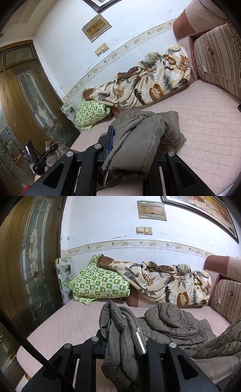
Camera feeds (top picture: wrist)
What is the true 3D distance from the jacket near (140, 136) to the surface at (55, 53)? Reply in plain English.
Best guess: 168.3 centimetres.
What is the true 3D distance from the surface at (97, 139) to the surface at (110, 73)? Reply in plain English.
Best guess: 73.2 centimetres.
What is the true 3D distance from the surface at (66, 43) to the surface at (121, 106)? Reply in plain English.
Best guess: 121.1 centimetres.
